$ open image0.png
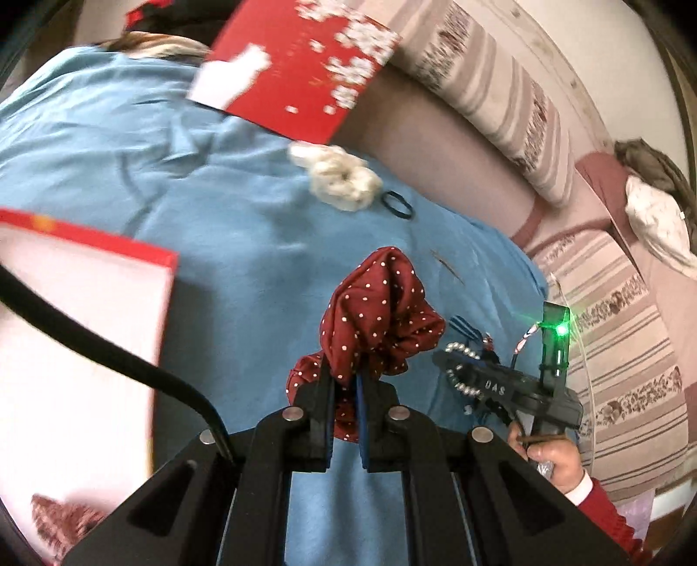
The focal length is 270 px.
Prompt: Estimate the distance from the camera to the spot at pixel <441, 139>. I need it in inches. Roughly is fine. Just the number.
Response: 17

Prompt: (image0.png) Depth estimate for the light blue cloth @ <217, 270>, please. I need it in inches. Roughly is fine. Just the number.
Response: 8

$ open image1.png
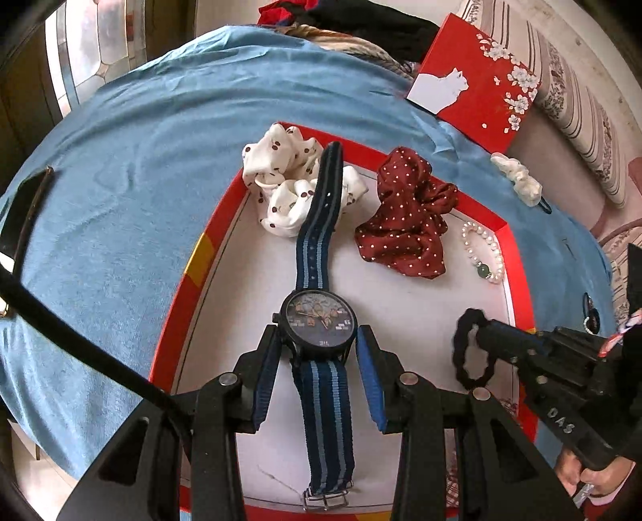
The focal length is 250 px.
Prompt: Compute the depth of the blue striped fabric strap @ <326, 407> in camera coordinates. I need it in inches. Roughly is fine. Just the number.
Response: 4

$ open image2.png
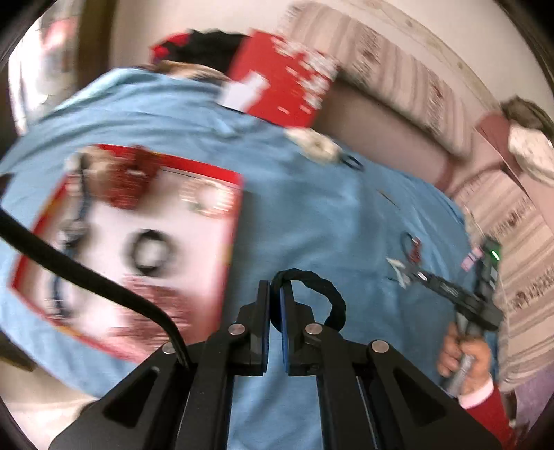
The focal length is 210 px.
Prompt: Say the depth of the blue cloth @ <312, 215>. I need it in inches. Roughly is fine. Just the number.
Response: 13

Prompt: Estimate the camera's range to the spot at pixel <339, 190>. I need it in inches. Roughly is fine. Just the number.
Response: 16

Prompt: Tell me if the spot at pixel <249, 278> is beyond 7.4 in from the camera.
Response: yes

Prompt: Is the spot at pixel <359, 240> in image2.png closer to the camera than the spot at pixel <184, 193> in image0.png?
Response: no

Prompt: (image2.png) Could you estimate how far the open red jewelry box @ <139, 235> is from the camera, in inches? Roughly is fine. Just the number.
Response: 8

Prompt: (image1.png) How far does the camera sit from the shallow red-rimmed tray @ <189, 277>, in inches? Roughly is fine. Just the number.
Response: 4

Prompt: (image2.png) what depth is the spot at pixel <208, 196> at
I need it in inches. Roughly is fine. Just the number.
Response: 11

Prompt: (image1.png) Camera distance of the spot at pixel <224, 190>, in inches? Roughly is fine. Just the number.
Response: 7

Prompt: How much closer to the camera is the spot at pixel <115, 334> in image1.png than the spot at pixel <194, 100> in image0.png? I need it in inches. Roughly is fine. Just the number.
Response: 7

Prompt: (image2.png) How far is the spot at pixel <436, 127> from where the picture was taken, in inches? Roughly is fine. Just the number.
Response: 18

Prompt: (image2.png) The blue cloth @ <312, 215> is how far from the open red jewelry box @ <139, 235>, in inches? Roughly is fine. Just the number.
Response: 10

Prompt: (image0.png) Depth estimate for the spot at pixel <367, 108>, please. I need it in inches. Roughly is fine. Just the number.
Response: 15

